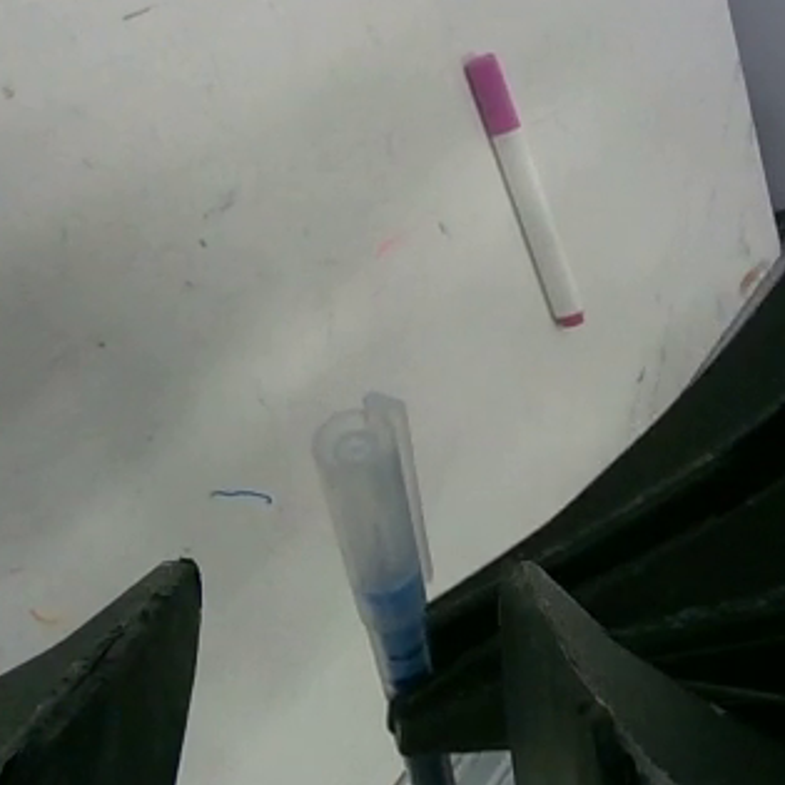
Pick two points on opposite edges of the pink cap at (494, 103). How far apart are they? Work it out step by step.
Real size: about 3.2 cm
Edges: (478, 55), (505, 133)
Size in the image = sqrt((505 - 478)^2 + (133 - 55)^2) = 83 px
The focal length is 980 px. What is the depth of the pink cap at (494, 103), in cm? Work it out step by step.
Depth = focal length * real size / size in the image = 980 * 3.2 / 83 = 37.8 cm
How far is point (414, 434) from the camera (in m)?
0.366
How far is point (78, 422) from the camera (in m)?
0.262
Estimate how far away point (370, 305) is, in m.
0.347
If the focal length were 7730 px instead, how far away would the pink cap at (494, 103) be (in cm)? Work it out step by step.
Depth = focal length * real size / size in the image = 7730 * 3.2 / 83 = 298.0 cm
